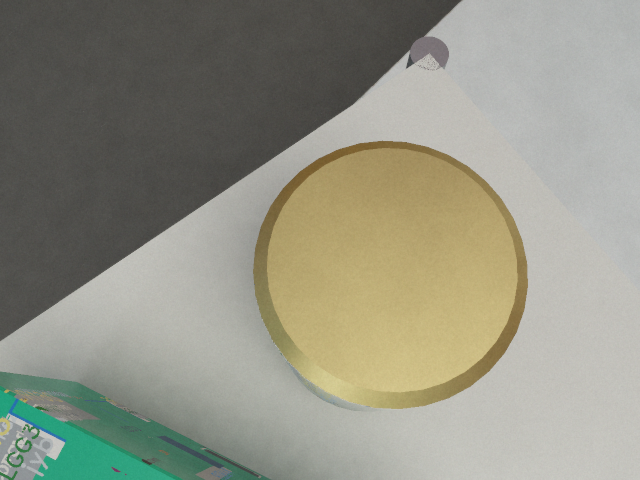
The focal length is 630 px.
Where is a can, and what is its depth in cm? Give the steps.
Location: (389, 276)
Edge pixels: (255, 291), (525, 258)
Span in pixels = √((525 − 255)² + (291 − 258)²) = 272 px
Real span ≈ 7.3 cm
Depth = focal length × real span ÷ span in pixels = 630 × 7.3 ÷ 272 = 16.9 cm
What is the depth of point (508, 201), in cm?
28.6
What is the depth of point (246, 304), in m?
0.274
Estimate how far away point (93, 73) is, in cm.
157.8
